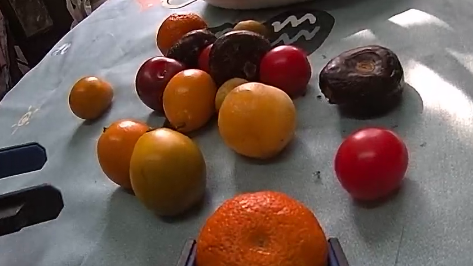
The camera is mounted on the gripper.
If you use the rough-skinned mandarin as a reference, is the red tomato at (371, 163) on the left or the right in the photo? Right
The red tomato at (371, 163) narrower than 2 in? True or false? True
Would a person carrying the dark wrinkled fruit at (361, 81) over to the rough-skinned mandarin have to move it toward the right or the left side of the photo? Left
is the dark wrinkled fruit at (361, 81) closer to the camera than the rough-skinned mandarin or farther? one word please Farther
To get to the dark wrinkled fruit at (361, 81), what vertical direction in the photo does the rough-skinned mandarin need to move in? Up
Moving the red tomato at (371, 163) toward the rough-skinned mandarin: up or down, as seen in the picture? Down
